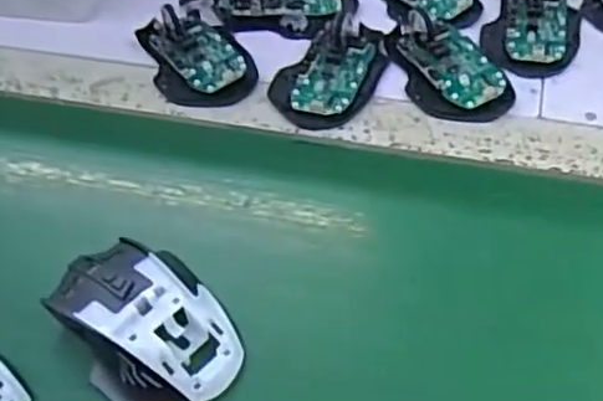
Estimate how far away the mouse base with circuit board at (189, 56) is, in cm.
54.9
